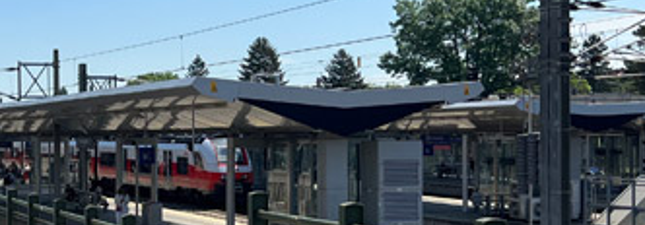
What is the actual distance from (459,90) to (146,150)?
27.1 metres

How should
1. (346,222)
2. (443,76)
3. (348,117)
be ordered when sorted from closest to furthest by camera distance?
1. (346,222)
2. (348,117)
3. (443,76)

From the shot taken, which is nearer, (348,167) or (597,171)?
(348,167)

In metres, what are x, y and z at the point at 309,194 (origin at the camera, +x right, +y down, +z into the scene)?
(-0.23, 1.49, 21.38)

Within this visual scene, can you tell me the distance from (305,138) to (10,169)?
103 feet

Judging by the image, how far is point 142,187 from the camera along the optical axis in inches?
1877

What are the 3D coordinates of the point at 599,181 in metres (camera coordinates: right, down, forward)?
(7.46, 1.88, 32.78)

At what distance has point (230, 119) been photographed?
827 inches

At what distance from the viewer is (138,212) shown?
29.5 m

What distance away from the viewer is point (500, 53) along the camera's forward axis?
243 ft

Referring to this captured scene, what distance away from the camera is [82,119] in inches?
1062

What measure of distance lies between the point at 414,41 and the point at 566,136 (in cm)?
5750

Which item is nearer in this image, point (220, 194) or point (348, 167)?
point (348, 167)

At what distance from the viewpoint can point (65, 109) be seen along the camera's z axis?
78.6 feet

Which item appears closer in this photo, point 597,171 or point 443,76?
point 597,171

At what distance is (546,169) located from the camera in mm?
17992

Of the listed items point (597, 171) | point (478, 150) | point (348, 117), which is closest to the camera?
point (348, 117)

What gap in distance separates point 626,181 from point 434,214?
5.03m

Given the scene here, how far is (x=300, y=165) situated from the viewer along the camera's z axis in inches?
867

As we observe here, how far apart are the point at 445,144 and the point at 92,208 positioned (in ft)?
117

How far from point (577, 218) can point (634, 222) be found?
5.84 metres

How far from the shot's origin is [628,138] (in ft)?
119

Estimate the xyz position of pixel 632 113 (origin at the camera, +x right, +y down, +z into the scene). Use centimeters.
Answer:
(774, 4, 3058)
